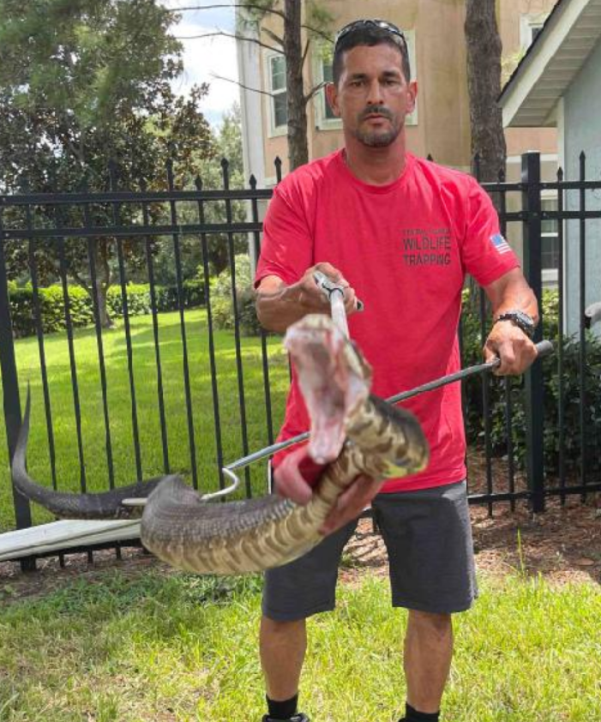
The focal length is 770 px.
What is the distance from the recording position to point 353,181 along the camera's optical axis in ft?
8.14

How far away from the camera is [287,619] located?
2551 millimetres

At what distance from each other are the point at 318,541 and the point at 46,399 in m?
3.66

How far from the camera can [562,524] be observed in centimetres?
525

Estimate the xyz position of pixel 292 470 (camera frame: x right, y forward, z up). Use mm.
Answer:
(-12, 1241, -176)

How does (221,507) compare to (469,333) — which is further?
(469,333)

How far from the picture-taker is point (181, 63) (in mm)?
14000

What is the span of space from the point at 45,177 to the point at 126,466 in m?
16.2

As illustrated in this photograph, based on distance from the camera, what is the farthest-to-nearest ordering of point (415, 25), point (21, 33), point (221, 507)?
point (415, 25)
point (21, 33)
point (221, 507)

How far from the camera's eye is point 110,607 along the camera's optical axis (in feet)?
13.4

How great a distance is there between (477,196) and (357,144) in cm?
45

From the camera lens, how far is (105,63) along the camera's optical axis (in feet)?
31.5

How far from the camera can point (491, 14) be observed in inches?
362

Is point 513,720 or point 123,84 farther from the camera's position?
point 123,84

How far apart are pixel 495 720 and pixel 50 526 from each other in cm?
292

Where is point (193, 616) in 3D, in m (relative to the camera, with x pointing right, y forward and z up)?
(-0.54, 3.92, -1.30)

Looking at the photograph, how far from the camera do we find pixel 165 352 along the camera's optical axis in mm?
16453

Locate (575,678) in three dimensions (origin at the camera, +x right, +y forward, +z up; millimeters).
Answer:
(1161, 3254, -1340)

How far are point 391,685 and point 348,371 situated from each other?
2679mm

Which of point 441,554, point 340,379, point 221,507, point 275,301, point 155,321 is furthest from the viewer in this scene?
point 155,321

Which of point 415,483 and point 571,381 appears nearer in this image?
point 415,483

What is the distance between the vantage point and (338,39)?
250 centimetres

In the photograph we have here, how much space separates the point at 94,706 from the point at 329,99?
2597mm
